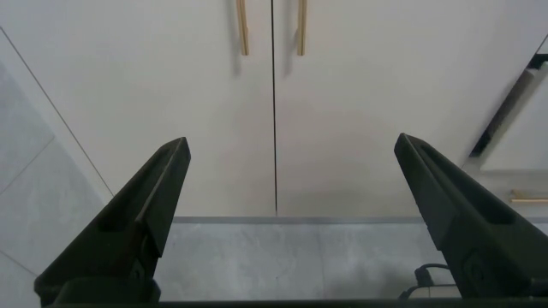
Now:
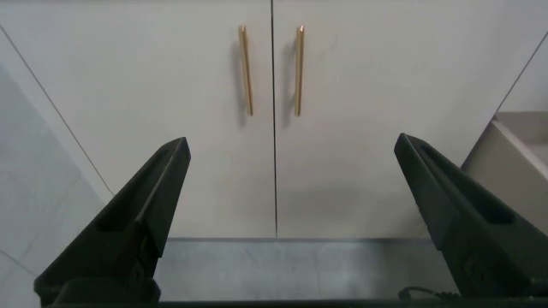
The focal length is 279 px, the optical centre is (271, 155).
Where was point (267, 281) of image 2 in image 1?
[266, 265]
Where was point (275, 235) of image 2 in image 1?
[275, 214]
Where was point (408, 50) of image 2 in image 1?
out of view
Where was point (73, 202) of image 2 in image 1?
[46, 171]
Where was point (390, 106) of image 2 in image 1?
[408, 48]
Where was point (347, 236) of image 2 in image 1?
[353, 215]
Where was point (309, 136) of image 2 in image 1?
[313, 88]
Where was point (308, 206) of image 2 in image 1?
[312, 178]
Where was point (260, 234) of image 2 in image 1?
[259, 213]
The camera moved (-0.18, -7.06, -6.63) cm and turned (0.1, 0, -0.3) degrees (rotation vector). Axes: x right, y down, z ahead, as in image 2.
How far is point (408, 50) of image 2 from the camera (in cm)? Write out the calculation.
In image 1: out of view, so can't triangulate
Depth by eye ≈ 39.6 cm
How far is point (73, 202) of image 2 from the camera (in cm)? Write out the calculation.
In image 1: (46, 171)
Lens distortion: small
Corrected for the turn = (46, 171) rotated by (-0.1, 0, 0.3) degrees = (46, 170)
Parallax in y = 170 - 202 = -32 px
Pixels from centre = 170 - 155 = 15 px
Depth = (focal length * move down - pixels from centre * move ahead) / parallax = (279 * (-7.06) - 15 * (-6.63)) / (-32) = (-1969.74 - (-99.45)) / (-32) = -1870.29 / (-32) = 58.4 cm
